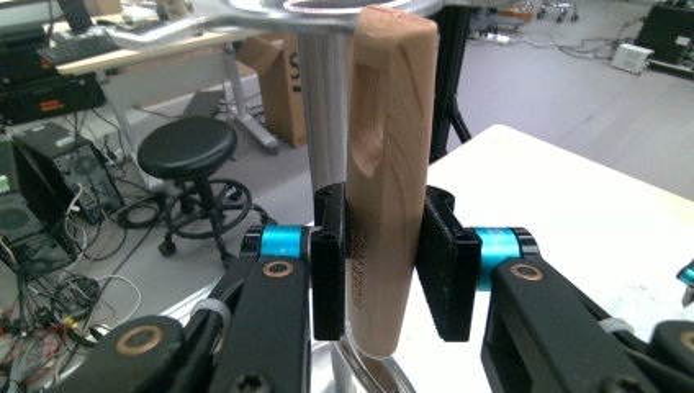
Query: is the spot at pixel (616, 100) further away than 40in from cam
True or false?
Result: true
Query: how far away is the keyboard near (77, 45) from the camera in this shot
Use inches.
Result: It's about 48.1in away.
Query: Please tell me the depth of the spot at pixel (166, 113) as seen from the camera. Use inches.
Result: 87.3in from the camera.
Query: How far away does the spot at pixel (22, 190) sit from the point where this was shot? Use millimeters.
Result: Looks like 1130mm.
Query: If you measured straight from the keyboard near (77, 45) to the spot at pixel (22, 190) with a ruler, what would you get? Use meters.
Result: Roughly 0.527m in a straight line.
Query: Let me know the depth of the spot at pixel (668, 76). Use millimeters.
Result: About 2561mm.
